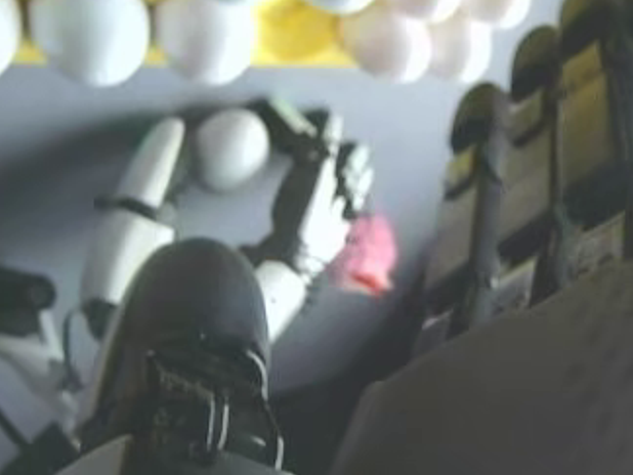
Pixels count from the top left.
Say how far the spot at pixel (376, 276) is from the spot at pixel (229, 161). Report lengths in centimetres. 20.5 cm
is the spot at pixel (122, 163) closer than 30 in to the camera Yes
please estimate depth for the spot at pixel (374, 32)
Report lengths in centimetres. 31.6 cm
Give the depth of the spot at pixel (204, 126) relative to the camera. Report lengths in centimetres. 38.9 cm
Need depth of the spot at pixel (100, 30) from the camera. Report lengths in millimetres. 260 mm
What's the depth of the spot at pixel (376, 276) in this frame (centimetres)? 55.4 cm
